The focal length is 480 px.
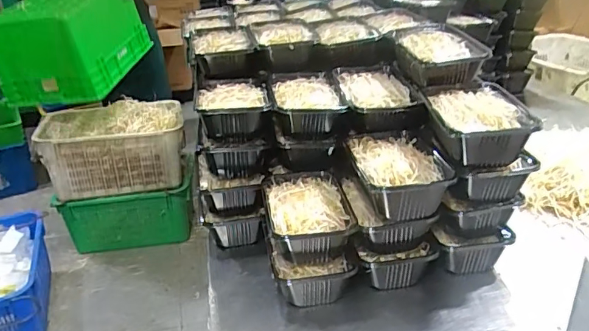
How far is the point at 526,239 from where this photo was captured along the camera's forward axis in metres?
0.83

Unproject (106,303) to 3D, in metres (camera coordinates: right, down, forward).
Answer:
(-0.787, 0.578, 1.994)

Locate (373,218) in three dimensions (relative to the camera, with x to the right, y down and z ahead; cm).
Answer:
(11.1, 7.4, 66.9)

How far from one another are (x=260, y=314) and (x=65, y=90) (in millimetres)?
1522

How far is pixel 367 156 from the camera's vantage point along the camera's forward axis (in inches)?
27.24

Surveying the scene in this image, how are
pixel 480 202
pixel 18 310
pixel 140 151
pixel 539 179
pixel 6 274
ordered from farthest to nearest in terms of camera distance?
pixel 140 151, pixel 6 274, pixel 18 310, pixel 539 179, pixel 480 202

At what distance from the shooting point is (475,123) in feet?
2.03

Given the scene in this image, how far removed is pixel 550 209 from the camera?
886 mm

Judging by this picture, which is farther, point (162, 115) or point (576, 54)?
point (162, 115)

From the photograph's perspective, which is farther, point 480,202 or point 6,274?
point 6,274

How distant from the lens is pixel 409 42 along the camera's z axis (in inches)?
31.76

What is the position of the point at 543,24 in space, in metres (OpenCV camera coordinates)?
(1.101, -0.627, 2.107)

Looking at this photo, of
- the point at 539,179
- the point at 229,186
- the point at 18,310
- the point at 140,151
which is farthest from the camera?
the point at 140,151

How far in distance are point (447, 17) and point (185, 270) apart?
5.143 feet

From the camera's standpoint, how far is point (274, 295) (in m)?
0.72

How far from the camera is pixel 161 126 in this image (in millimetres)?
2119

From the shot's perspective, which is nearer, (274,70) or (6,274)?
(274,70)

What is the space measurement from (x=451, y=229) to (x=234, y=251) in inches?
14.35

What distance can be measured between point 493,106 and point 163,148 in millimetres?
1653

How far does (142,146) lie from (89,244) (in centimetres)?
60.6

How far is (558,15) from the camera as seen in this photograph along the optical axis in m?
2.10

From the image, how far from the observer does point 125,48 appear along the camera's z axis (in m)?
1.98

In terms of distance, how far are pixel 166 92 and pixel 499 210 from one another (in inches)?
81.65
